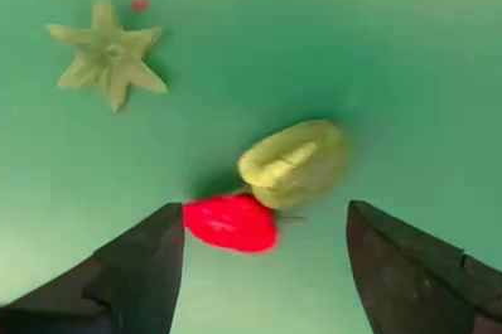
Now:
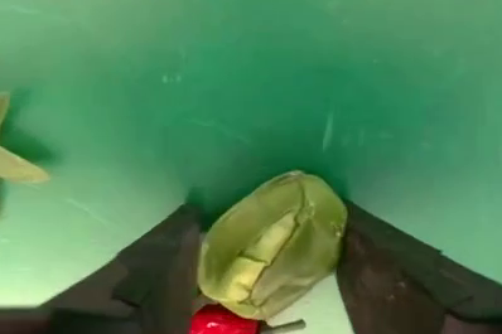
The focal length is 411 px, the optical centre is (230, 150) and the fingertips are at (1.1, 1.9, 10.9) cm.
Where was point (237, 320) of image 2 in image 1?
[259, 206]
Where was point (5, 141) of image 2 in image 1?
[146, 61]
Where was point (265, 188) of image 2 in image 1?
[300, 126]
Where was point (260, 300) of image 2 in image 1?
[282, 191]
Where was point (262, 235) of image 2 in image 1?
[293, 150]
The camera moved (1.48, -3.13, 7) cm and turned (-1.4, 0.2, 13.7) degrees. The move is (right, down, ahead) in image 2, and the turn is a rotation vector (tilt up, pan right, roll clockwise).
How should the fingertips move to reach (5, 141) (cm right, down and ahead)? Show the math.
In image 1: (146, 61)
Lens distortion: small
With the camera's turn undone = (146, 61) rotated by (1.4, -0.2, -13.7) degrees = (124, 73)
Parallax in x = 124 - 5 = 119 px
Pixels from centre = 124 - 230 = -106 px
Depth = (focal length * move right - pixels from centre * move ahead) / parallax = (411 * 1.48 - (-106) * 7) / 119 = (608.28 - (-742)) / 119 = 1350.28 / 119 = 11.3 cm
Right of the camera = (x - centre x) * depth / focal length = (5 - 230) * 11.3 / 411 = -6.2 cm
Down from the camera = (y - centre y) * depth / focal length = (141 - 150) * 11.3 / 411 = -0.2 cm
Offset = (right, down, depth) - fingertips = (-6.2, -0.2, 11.3) - (1.1, 1.9, 10.9) = (-7.3, -2.1, 0.4) cm
Between the fingers? no
